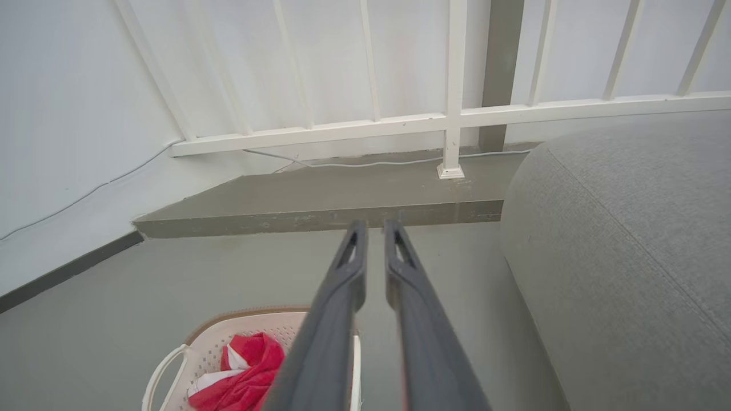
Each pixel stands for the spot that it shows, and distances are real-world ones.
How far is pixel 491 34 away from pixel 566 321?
81.7 centimetres

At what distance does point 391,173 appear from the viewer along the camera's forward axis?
90.4cm

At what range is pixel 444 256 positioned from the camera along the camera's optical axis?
679 millimetres

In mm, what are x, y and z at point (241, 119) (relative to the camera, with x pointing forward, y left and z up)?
(802, 356, 246)

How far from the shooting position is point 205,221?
2.791 ft

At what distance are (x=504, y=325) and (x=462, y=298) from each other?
0.089m

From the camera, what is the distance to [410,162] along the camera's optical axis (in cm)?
93.9

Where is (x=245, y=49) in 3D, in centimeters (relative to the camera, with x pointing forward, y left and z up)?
(89.0, 38.5, 50.0)

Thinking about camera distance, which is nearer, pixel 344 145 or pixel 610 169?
pixel 610 169

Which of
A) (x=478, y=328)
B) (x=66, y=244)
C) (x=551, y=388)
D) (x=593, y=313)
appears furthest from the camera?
(x=66, y=244)

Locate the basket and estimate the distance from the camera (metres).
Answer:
(205, 354), 0.448 metres

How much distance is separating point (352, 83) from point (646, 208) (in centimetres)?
85.8

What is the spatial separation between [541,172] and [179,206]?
102.4 centimetres

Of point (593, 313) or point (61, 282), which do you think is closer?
point (593, 313)

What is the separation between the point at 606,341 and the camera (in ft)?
0.865

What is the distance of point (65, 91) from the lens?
2.180 feet

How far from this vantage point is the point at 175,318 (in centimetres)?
64.2

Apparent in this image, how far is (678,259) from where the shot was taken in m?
0.225
